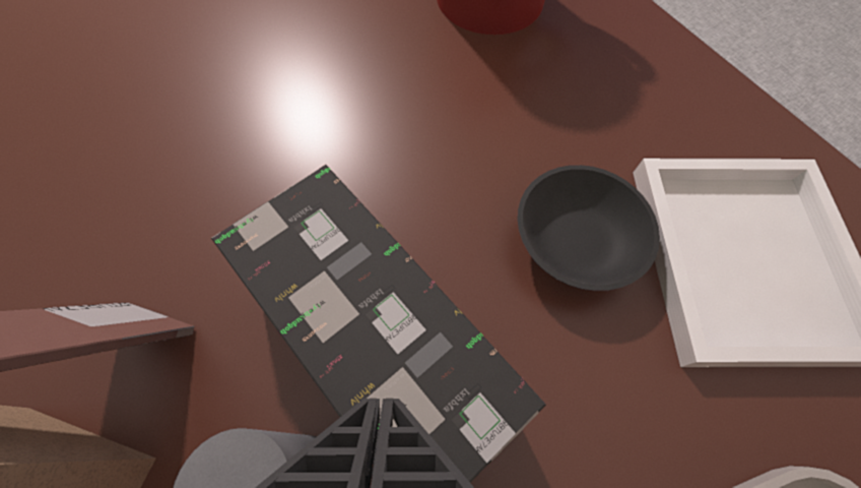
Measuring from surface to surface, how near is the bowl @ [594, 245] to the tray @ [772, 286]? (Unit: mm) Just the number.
9
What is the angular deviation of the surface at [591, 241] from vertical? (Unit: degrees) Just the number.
90
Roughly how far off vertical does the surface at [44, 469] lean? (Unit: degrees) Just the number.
0
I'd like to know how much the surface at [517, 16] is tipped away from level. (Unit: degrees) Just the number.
90
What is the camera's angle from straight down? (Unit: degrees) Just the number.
25
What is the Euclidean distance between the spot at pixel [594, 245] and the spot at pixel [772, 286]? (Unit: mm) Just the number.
102
